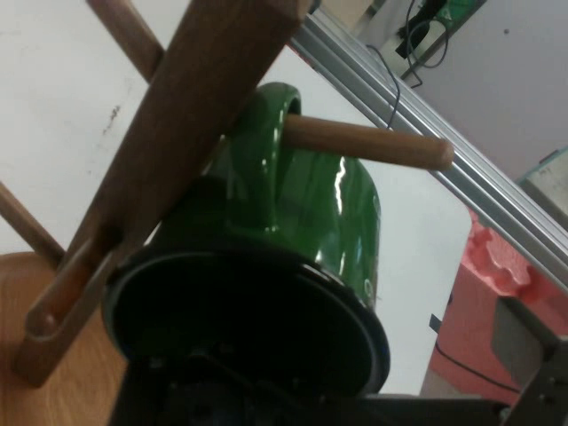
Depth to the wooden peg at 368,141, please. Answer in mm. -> about 150mm
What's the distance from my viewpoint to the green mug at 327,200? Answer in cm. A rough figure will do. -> about 17cm
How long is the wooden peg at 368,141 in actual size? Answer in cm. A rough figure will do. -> about 5cm
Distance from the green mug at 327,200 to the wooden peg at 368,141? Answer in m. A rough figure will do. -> about 0.03m
